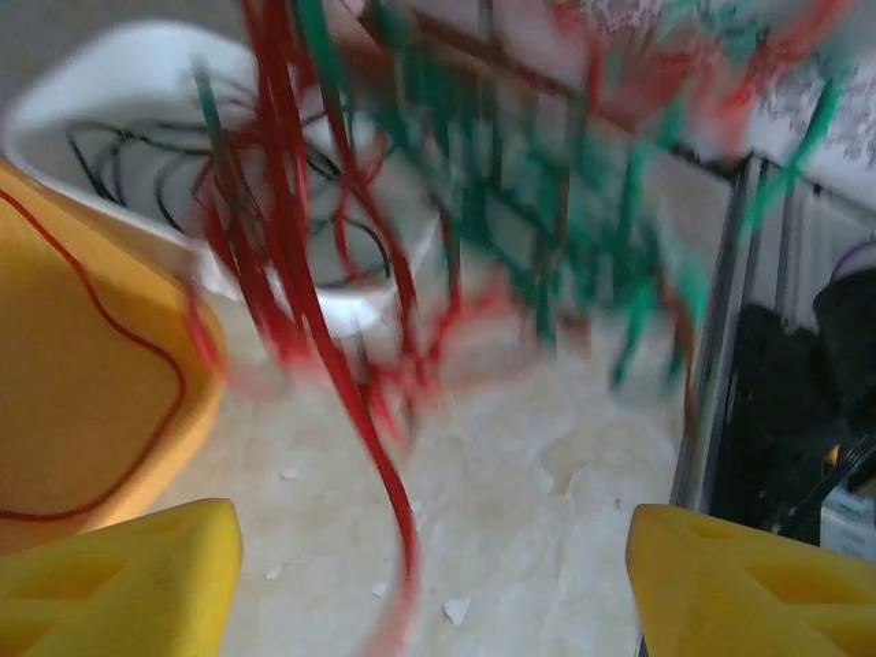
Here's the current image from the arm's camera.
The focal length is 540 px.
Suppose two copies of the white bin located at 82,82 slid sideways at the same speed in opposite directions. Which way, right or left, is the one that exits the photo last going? Right.
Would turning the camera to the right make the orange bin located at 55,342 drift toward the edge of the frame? Yes.
